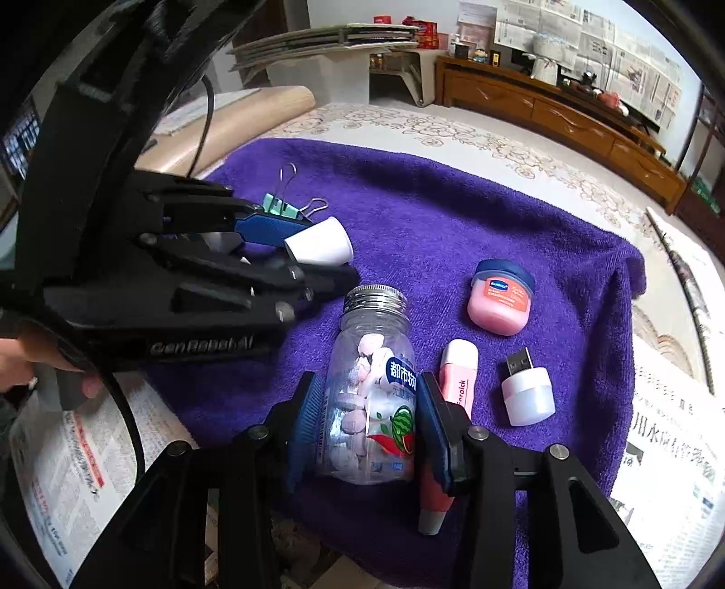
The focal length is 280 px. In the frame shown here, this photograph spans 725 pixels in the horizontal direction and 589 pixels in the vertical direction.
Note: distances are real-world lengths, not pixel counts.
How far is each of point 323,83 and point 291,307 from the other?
140.9 centimetres

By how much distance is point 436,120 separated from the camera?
32.0 cm

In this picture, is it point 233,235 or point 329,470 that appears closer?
point 329,470

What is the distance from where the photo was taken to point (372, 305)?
4.66 inches

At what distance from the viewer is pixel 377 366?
100 mm

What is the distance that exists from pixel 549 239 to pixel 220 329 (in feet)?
0.632

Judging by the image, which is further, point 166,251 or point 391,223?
point 391,223

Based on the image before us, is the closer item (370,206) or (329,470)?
(329,470)

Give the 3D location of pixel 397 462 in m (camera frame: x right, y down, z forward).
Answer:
(0.010, 0.051, 0.083)

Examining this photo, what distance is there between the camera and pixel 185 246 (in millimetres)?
86

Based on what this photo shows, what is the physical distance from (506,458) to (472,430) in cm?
1.4

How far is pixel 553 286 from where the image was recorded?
151mm

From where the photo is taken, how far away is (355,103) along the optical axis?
122.7cm

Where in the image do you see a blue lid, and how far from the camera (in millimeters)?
(507,268), 134 millimeters

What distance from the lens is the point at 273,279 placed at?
105 millimetres

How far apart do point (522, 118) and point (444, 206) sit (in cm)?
180.2

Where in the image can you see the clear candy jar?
(374, 394)

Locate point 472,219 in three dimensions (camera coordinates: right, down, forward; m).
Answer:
(0.074, -0.064, 0.180)

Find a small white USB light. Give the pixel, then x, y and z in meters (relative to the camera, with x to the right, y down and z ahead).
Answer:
[528, 390], at (0.068, 0.034, 0.100)

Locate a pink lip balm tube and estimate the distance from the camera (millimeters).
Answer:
[453,390], 112 millimeters

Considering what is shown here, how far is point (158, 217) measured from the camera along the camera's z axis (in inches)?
3.74
